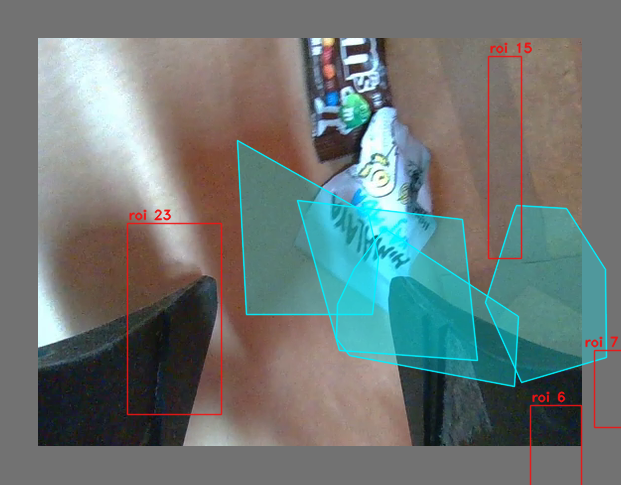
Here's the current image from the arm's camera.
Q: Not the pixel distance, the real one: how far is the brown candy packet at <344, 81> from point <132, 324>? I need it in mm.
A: Around 173mm
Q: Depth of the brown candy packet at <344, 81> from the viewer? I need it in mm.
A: Around 215mm
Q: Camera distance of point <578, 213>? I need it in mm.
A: Around 220mm
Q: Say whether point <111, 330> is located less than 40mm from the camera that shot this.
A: No
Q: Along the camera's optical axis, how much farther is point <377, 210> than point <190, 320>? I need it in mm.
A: Around 112mm
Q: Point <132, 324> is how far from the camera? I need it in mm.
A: Around 95mm
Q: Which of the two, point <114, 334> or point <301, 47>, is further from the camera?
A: Point <301, 47>
